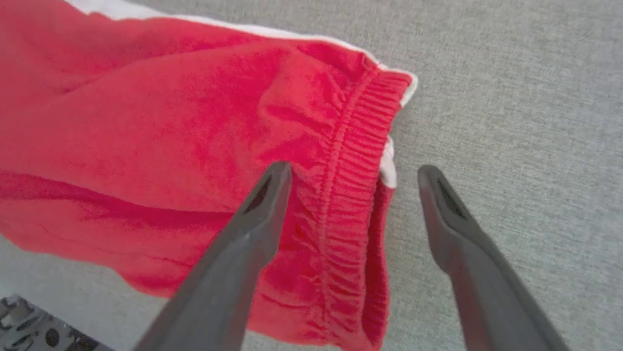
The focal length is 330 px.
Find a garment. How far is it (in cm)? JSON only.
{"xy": [152, 123], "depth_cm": 13.8}
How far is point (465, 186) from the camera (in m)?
0.14
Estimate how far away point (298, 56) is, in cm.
12.3
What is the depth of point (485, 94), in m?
0.14
